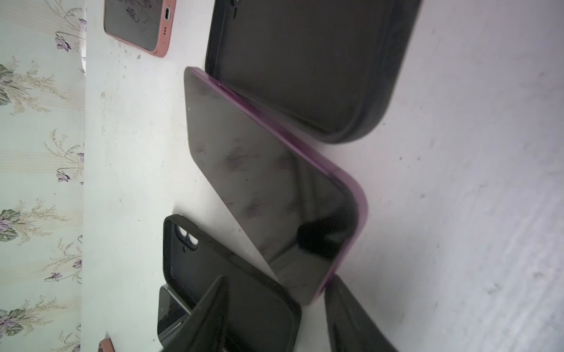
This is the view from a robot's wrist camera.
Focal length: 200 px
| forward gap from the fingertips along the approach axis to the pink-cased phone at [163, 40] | 6.4 inches |
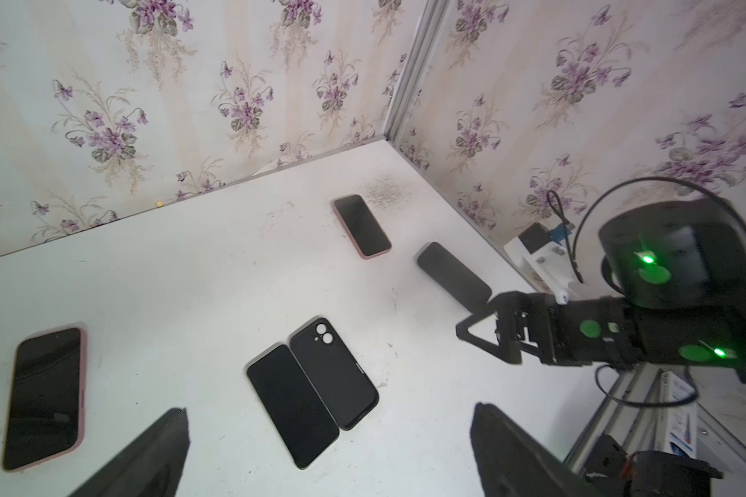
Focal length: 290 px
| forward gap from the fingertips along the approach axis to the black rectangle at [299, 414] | 8.2 inches |
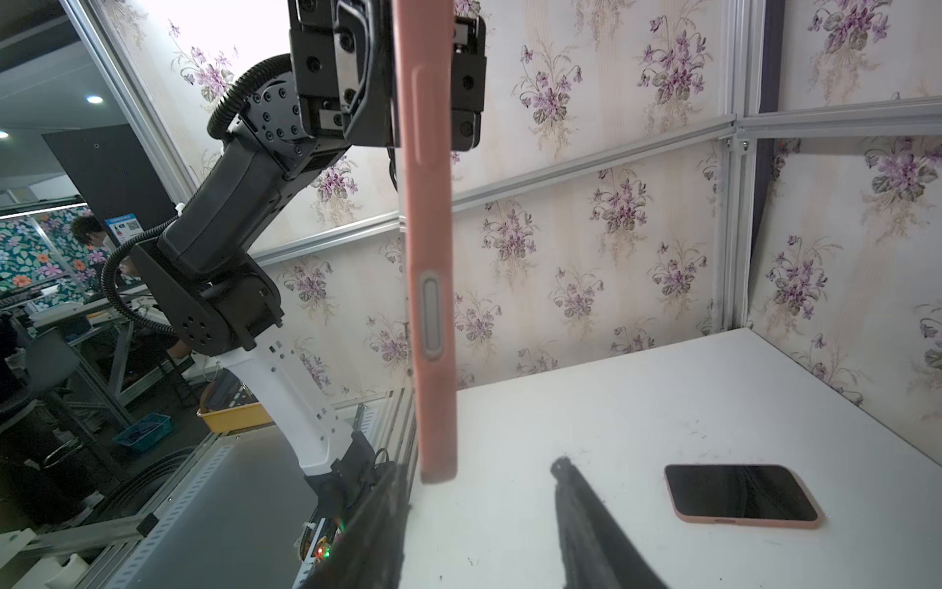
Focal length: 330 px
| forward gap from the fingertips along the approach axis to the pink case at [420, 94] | 0.7 inches |
